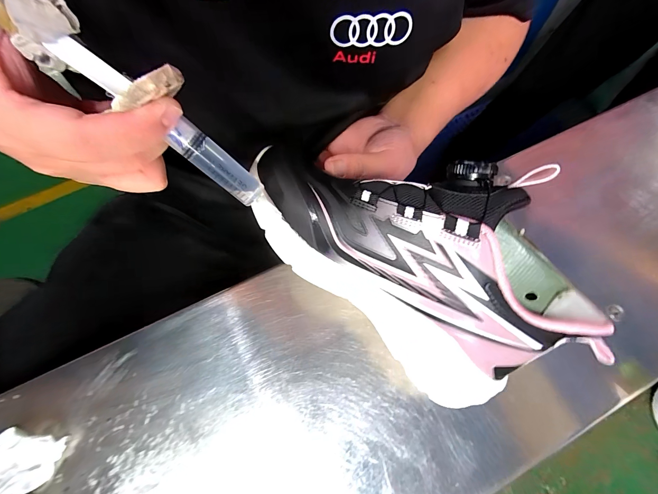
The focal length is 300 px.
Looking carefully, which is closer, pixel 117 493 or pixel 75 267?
pixel 117 493

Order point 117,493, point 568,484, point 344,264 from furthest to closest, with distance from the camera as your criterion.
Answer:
point 568,484 → point 117,493 → point 344,264

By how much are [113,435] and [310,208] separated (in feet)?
0.778

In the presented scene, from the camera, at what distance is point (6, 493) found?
211 mm

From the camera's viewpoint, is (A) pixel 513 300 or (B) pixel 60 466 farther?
(B) pixel 60 466

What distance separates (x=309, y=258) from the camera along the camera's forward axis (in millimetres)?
206

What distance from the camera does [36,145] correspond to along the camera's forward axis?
13.3cm

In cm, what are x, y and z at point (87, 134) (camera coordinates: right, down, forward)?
(-10.2, -4.8, 12.9)

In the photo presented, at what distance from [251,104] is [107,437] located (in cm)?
28.4

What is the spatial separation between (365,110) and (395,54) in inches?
2.18

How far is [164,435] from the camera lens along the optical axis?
0.238m

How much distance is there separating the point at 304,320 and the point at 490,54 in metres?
0.315

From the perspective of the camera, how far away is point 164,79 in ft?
0.439

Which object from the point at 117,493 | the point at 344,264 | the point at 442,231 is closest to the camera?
the point at 442,231

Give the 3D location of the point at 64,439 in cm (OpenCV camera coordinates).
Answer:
(-20.1, 14.7, 23.1)

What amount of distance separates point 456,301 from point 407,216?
59mm

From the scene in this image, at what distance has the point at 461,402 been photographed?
0.203 meters

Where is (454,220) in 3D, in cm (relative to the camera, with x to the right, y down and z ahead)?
(7.1, -1.5, 17.2)

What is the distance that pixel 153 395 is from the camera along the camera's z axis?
0.248m

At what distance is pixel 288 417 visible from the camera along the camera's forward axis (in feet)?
0.798

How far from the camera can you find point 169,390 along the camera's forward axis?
0.250 meters

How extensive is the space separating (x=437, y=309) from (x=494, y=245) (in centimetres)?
5.0

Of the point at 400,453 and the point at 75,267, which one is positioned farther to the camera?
the point at 75,267
